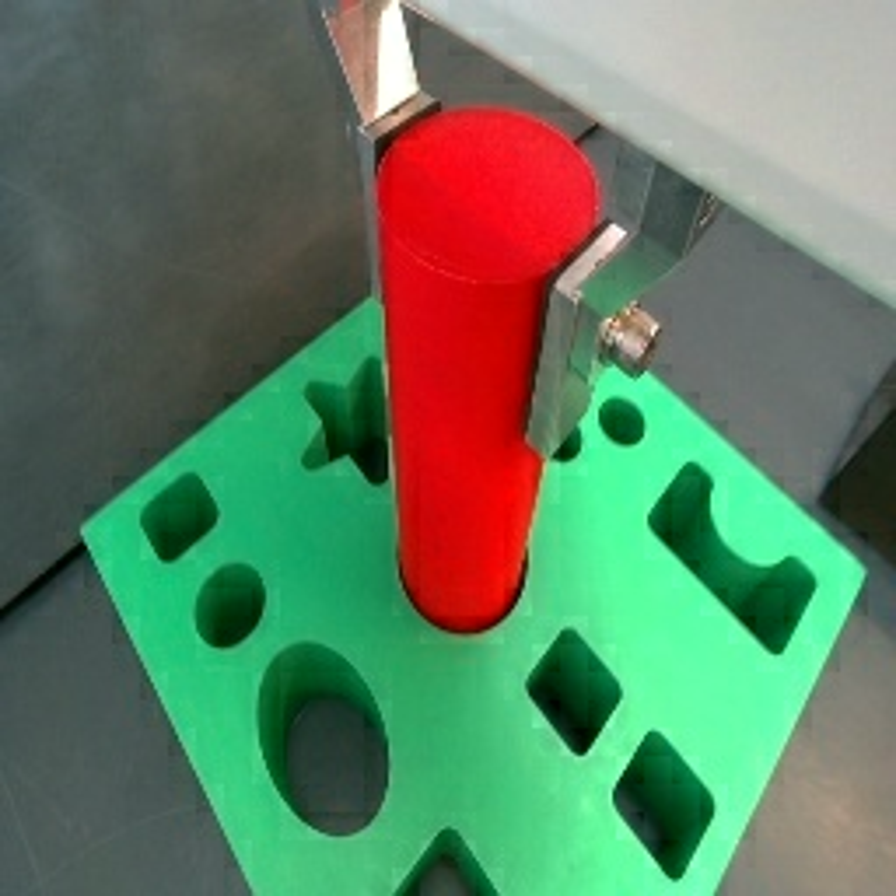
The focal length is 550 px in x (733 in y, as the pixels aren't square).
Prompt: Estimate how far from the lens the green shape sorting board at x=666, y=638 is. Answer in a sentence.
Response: The image puts the green shape sorting board at x=666, y=638 at a depth of 8.2in.

